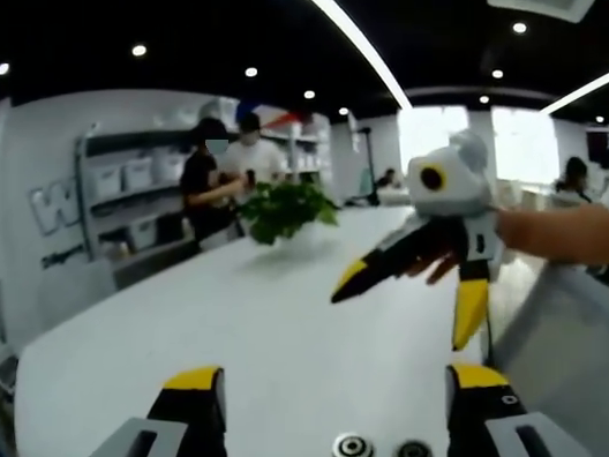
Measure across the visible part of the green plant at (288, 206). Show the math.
Physical size ≈ 29.0 cm
Opposite edges: (247, 219), (323, 196)
Apparent size = sqrt((323 - 247)^2 + (219 - 196)^2) = 79 px
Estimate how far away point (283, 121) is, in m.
3.478
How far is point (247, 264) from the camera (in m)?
0.902
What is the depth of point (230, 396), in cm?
30.3
